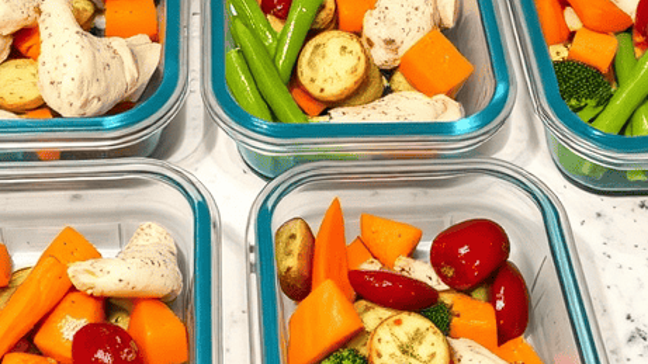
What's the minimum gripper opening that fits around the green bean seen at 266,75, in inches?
About 0.4 inches, judging by the image.
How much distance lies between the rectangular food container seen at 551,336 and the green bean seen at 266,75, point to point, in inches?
Close to 6.8 inches.
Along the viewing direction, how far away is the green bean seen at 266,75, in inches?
About 29.8 inches from the camera.
